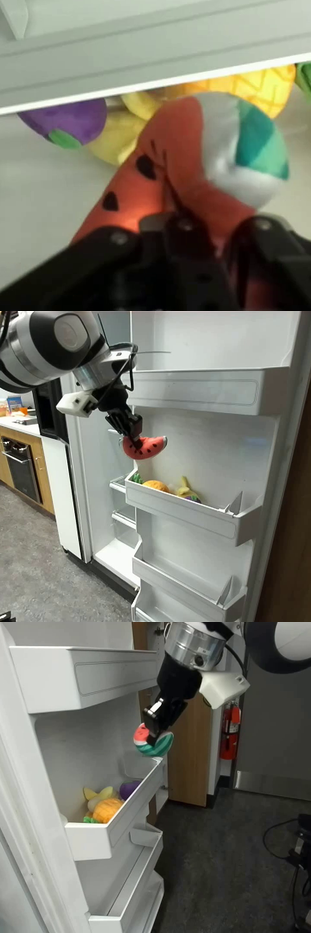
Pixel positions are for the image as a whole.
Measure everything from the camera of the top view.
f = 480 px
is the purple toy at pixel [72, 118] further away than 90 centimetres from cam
nope
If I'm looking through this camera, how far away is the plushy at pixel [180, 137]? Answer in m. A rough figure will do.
The plushy at pixel [180, 137] appears at a camera distance of 0.15 metres.
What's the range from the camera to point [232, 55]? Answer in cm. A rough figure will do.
The camera sees point [232, 55] at a depth of 34 centimetres.
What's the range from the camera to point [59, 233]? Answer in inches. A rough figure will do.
Point [59, 233] appears at a camera distance of 18 inches.
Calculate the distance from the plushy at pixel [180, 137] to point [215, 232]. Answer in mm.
Between the plushy at pixel [180, 137] and point [215, 232], the distance is 31 millimetres.
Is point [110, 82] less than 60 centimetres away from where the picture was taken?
yep
